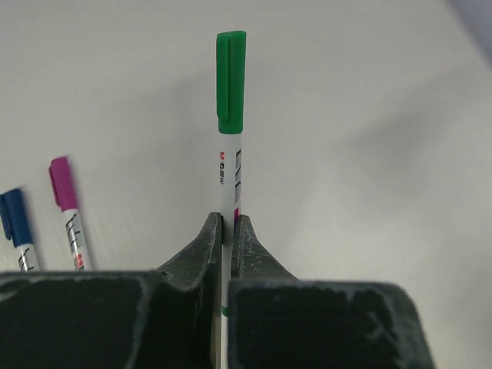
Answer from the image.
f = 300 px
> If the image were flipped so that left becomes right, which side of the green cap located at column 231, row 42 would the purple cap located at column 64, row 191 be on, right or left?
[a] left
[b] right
b
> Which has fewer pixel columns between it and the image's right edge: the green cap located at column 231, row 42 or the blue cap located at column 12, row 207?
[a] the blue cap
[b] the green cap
b
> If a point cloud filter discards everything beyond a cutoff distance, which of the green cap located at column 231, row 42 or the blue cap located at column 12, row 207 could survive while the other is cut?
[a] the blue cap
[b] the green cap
b
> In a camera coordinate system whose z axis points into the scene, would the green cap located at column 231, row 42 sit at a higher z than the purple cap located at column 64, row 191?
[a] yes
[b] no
b
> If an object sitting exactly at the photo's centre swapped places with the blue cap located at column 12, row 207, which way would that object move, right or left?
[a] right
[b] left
b
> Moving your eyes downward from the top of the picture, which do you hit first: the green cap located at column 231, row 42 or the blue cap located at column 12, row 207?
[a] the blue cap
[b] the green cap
b
